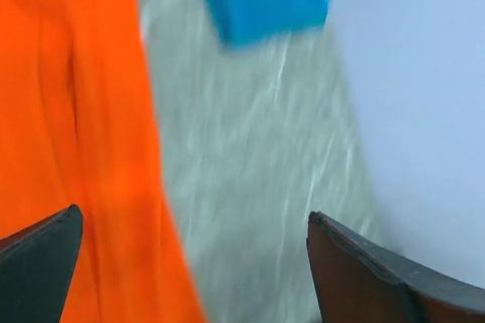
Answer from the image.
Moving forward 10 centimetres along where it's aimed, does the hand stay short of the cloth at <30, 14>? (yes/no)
Yes.

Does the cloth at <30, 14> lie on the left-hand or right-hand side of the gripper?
Left for the cloth at <30, 14>.

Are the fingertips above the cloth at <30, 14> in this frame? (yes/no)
No.

